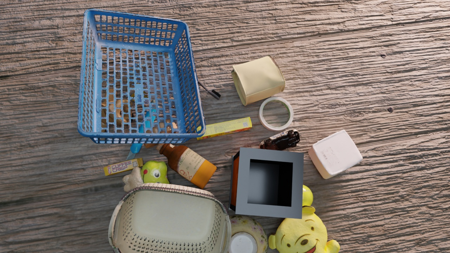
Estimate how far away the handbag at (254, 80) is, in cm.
86.7
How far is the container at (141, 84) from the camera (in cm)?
76.4
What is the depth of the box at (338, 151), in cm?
86.1
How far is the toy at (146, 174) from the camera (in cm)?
81.0
